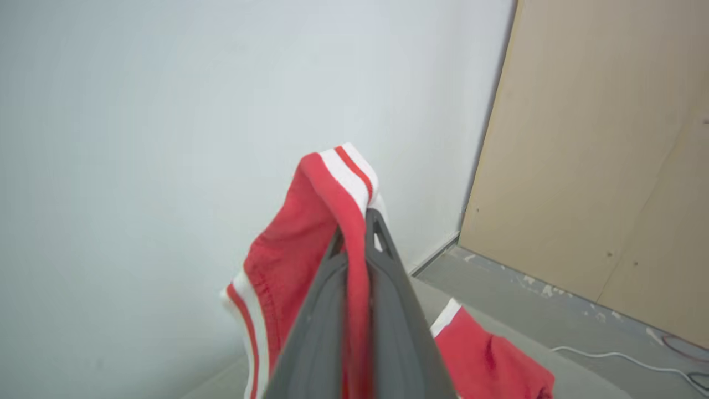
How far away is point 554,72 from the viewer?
2.804 ft

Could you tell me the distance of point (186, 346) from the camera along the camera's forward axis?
1.397 ft

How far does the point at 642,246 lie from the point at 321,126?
3.633 ft

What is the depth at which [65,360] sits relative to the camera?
0.303m

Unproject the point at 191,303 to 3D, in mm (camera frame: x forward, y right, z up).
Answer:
(415, -258, -146)

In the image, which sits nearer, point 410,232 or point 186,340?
point 186,340

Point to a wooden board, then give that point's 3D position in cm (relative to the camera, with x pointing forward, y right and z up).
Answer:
(609,138), at (81.3, 79.8, 22.7)

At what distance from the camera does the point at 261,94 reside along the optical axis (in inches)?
15.65

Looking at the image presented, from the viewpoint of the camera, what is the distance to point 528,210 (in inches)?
40.99

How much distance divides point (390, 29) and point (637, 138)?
0.824 metres

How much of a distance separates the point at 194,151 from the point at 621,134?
3.713 feet

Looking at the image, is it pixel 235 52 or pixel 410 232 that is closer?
pixel 235 52

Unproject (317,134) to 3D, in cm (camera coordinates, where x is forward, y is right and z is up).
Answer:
(50.3, -7.2, 14.4)

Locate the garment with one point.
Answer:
(299, 244)

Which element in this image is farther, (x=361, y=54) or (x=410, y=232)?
(x=410, y=232)

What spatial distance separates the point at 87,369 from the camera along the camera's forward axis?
0.325 metres

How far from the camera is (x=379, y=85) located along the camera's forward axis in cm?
58.3

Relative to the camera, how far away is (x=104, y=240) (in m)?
0.308

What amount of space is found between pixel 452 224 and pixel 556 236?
0.395 meters
